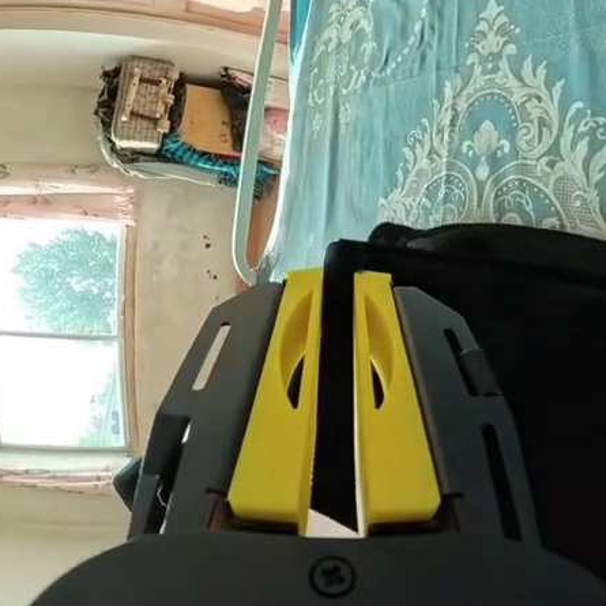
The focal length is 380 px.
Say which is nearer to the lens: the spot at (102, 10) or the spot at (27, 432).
spot at (102, 10)

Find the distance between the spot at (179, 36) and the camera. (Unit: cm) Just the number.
180

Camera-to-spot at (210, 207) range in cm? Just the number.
313

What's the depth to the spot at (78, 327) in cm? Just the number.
339

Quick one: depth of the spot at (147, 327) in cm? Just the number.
334

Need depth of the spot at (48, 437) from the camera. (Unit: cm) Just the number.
367

